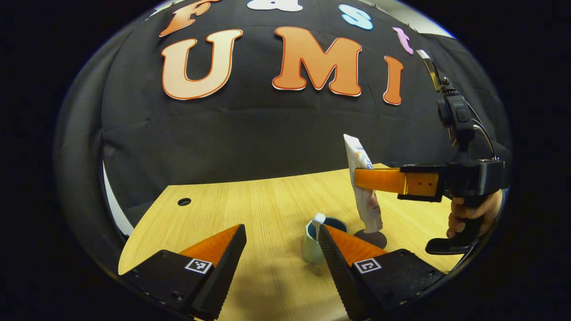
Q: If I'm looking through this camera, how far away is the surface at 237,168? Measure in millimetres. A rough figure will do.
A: 611
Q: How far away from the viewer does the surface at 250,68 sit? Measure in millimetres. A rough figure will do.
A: 454
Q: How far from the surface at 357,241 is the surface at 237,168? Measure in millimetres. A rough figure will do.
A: 572
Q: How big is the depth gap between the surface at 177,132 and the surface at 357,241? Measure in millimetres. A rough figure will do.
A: 372
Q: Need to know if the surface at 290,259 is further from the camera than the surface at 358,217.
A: no
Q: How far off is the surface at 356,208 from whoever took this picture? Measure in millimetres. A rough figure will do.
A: 476
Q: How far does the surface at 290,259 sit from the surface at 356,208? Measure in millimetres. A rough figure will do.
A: 318
